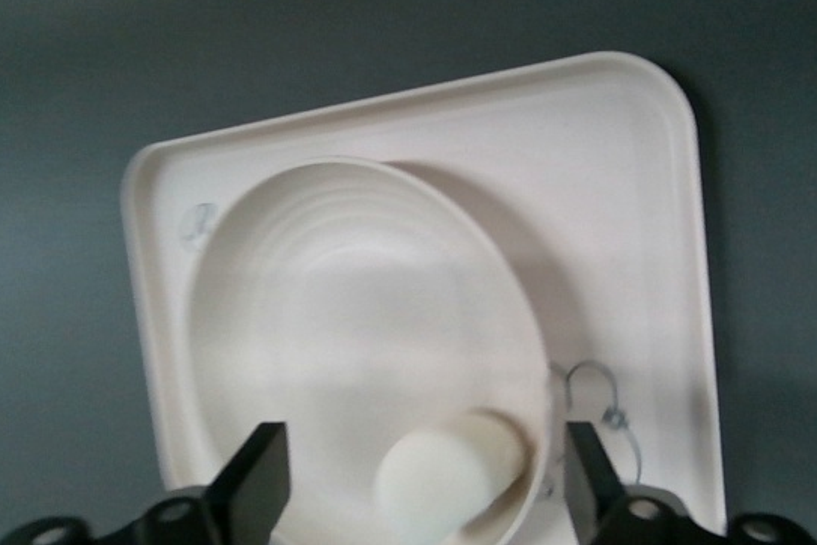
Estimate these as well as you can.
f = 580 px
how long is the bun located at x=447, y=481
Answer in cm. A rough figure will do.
Roughly 6 centimeters.
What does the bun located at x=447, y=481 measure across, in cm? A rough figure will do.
Roughly 4 centimeters.
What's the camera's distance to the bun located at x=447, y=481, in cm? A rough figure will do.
Roughly 24 centimeters.
